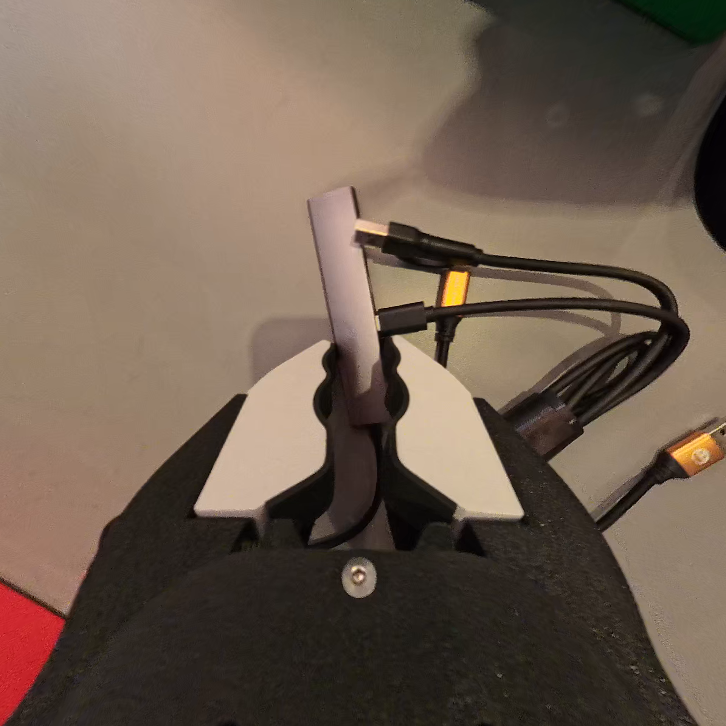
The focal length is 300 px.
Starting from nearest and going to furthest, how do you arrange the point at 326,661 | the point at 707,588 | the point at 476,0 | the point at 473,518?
the point at 326,661, the point at 473,518, the point at 476,0, the point at 707,588

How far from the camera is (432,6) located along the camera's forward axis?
0.131m

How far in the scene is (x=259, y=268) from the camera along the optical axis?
5.70 inches

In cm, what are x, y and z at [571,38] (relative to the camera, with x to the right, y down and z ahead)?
(9.0, -13.9, 13.1)

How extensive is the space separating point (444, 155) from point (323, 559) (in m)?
0.159

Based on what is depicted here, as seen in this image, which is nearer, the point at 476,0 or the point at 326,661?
the point at 326,661

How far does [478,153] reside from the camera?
137 mm

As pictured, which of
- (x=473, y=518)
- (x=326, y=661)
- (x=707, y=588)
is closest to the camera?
(x=326, y=661)

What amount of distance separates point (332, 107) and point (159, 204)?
0.300 ft

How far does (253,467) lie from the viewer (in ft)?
0.234

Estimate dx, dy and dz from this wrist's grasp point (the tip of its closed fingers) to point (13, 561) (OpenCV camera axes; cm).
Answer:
(-18.6, 11.5, 1.9)

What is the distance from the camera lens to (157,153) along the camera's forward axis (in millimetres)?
141

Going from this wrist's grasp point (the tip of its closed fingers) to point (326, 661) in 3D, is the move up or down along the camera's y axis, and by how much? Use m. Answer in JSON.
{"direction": "down", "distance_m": 0.049}

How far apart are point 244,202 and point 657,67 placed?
189mm

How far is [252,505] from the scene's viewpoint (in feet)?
0.207

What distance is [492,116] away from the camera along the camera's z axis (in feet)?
0.443

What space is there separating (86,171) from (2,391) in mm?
117

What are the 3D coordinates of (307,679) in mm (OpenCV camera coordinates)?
(-7, 41, 39)

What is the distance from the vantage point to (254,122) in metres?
0.138

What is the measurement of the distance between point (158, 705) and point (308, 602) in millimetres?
20

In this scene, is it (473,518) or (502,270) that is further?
(502,270)

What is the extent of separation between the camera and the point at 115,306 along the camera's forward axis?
148 millimetres

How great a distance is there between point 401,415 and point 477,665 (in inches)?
2.37

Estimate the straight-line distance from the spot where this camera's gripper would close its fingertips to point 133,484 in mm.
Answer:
138

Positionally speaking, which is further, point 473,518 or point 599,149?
point 599,149

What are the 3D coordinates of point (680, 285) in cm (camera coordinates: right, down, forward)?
(14.5, -3.5, 13.9)

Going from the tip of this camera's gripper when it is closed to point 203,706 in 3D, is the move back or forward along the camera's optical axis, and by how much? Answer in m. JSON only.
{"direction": "back", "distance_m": 0.107}
